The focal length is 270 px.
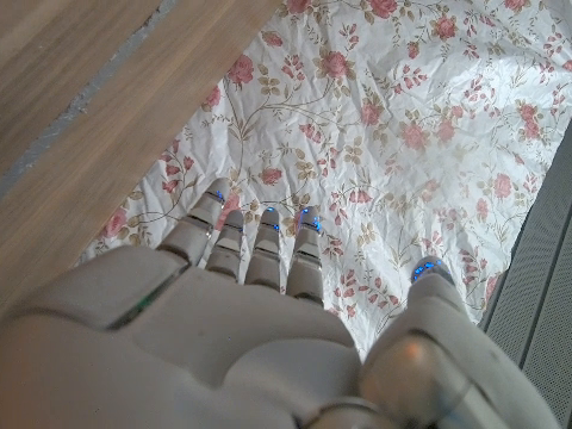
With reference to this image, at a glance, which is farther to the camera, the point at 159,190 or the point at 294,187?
the point at 294,187

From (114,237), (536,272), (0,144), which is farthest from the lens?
(536,272)

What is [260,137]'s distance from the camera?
21.99 inches

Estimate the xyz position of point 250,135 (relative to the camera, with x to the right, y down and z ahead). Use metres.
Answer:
(-0.072, -0.150, 0.557)

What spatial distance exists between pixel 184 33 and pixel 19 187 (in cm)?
23.1

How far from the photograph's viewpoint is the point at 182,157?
51.6cm

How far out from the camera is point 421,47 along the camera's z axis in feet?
2.048

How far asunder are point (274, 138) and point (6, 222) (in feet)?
1.363

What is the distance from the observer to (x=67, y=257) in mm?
411

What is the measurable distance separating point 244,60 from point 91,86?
37.9cm

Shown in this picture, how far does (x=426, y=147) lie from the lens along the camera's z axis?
2.060 ft

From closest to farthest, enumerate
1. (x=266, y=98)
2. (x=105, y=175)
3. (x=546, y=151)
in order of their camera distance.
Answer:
1. (x=105, y=175)
2. (x=266, y=98)
3. (x=546, y=151)

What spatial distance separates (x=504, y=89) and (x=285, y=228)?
0.680 m

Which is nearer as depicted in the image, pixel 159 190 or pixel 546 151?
pixel 159 190

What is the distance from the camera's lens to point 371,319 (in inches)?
23.69

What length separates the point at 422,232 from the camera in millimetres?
626

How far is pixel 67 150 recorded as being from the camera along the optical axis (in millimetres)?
272

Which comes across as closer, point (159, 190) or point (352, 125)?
point (159, 190)

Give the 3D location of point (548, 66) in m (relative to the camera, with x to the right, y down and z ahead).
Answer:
(0.729, -0.380, 0.734)

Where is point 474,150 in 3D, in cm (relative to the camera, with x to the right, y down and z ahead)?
(48.2, -15.0, 67.3)

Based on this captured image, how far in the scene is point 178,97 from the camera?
42.3 centimetres

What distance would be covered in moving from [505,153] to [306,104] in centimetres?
56.2

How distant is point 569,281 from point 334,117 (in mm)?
1373
